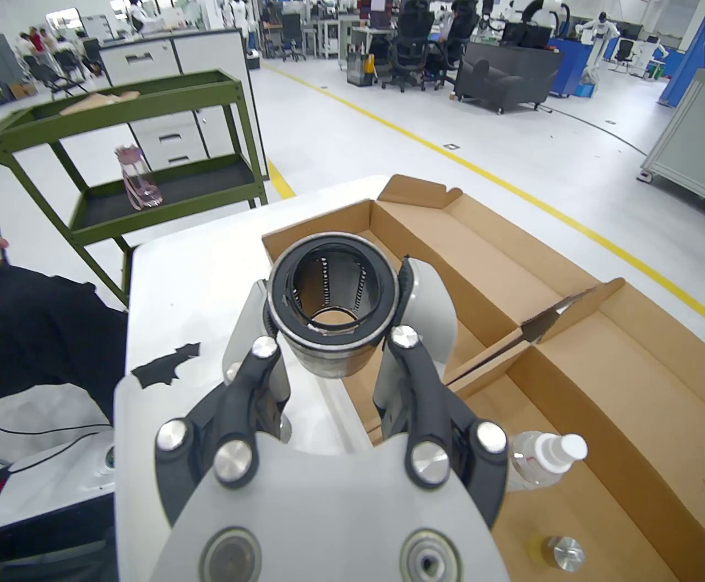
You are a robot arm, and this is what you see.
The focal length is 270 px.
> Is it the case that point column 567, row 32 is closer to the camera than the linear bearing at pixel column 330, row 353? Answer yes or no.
No.
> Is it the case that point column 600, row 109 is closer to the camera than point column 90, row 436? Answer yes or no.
No.
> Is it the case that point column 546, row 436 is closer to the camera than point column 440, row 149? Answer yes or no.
Yes.
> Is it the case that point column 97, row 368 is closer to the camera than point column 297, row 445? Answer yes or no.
No.
